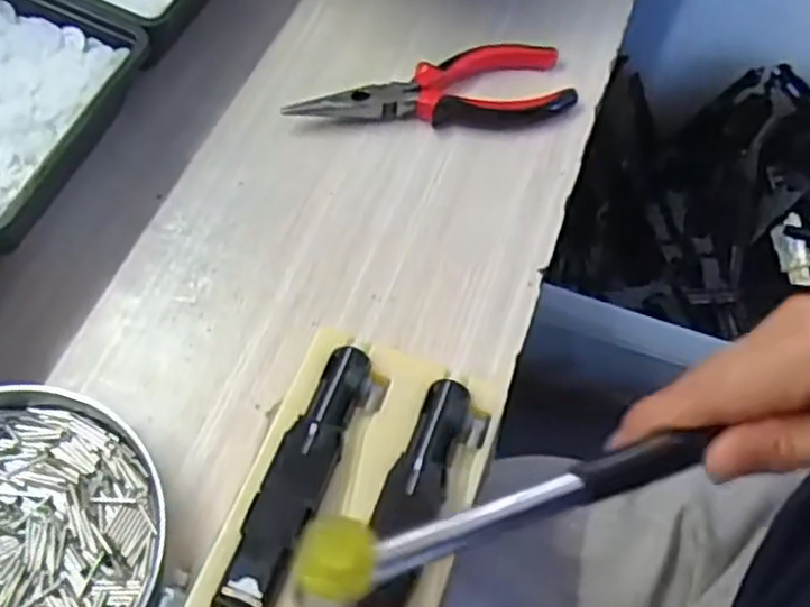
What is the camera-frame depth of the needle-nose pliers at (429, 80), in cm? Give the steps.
Edge pixels: (283, 106), (573, 106)
Actual size parallel to the image plane ~ 16.3 cm
Size in the image = 573 - 283 = 290 px
Focal length ~ 800 px
Depth = focal length * actual size / size in the image = 800 * 16.3 / 290 = 45.0 cm
